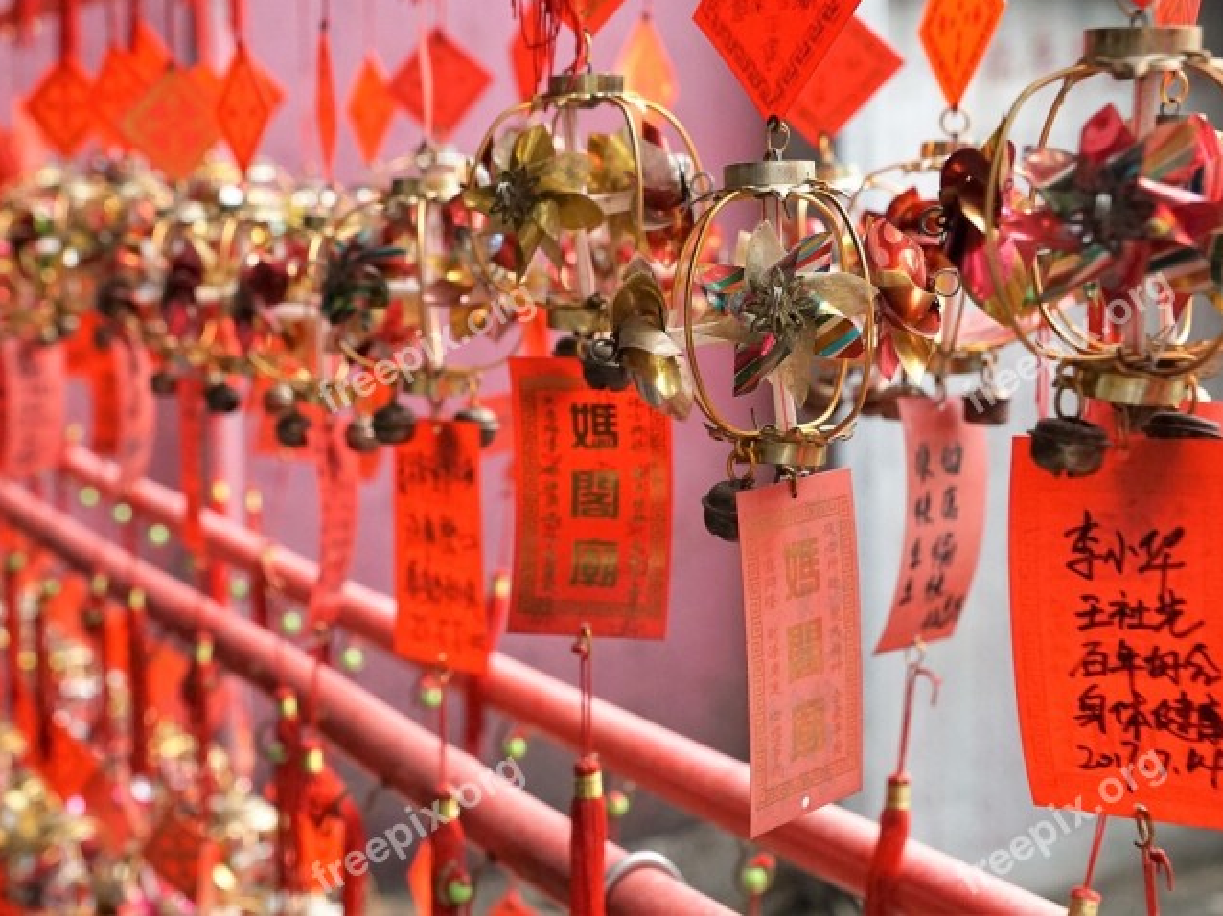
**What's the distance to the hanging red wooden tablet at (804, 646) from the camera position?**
Approximately 77.9 cm

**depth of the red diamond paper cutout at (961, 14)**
Approximately 89.3 cm

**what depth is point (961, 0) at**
Approximately 89.2 cm

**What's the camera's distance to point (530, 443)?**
Approximately 88.9 cm

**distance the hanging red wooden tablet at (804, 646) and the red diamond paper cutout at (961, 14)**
Approximately 25.7 cm

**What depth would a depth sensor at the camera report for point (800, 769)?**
Approximately 77.9 cm

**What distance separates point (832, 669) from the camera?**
Approximately 78.5 cm

